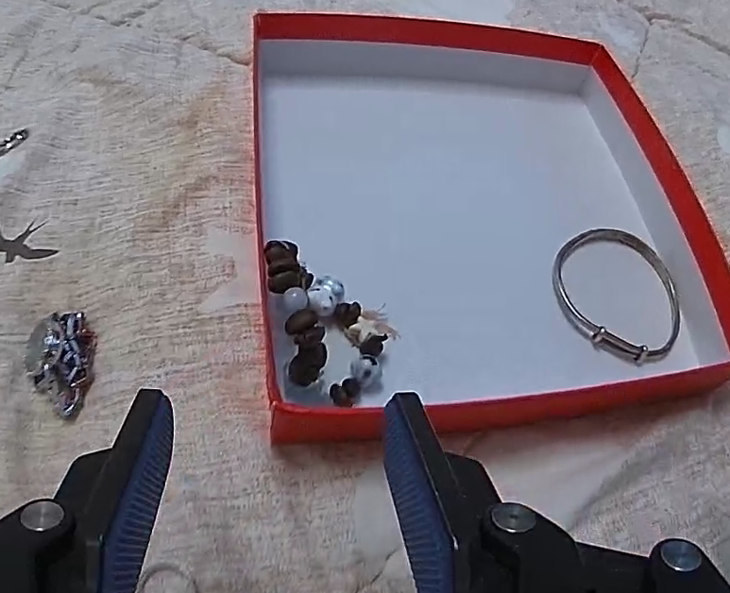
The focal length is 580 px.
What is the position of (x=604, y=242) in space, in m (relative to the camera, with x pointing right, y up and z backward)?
(0.120, 0.025, -0.270)

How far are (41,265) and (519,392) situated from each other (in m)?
0.202

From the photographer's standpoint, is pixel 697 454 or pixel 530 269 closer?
pixel 697 454

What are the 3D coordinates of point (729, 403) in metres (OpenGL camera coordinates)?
(0.169, -0.051, -0.226)

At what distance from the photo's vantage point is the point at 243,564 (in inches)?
6.76

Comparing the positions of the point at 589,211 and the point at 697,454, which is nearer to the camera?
the point at 697,454

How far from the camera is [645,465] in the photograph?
0.203 metres

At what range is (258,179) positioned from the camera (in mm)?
206

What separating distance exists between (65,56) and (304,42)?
15.2 centimetres

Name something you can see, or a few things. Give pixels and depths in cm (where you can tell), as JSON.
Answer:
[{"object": "red box", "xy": [679, 180], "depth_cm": 25.7}, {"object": "dark crumpled bracelet", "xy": [63, 353]}, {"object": "beaded bracelet", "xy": [324, 314]}, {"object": "silver bangle", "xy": [619, 295]}]

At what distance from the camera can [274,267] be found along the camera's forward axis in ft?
0.616

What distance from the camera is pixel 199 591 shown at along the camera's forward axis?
165mm

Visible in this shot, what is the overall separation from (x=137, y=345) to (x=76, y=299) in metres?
0.034

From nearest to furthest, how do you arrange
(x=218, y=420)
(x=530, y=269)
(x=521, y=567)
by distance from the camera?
(x=521, y=567) < (x=218, y=420) < (x=530, y=269)

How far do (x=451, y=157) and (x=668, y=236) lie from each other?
0.393ft

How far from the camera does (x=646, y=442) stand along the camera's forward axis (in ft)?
0.685

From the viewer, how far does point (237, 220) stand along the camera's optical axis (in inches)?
9.42

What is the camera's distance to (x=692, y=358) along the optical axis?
244 millimetres
